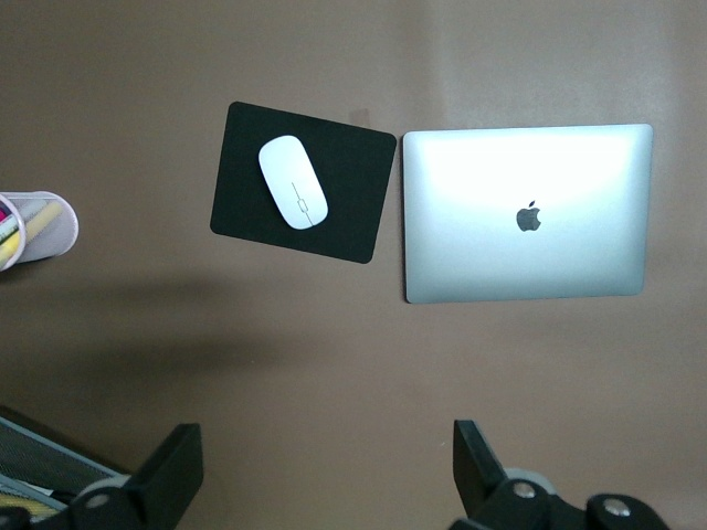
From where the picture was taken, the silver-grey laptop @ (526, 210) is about 0.525 metres away.
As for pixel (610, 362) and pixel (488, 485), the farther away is pixel (610, 362).
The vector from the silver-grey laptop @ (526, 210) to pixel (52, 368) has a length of 0.645 metres.
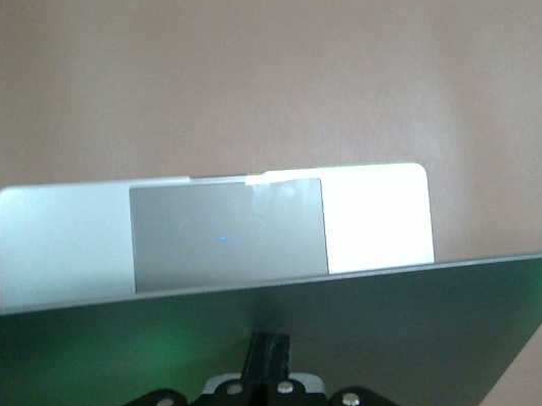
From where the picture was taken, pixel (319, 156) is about 0.303 metres away.
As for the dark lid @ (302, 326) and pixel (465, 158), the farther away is pixel (465, 158).
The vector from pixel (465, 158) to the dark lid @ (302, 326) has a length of 0.229 metres.
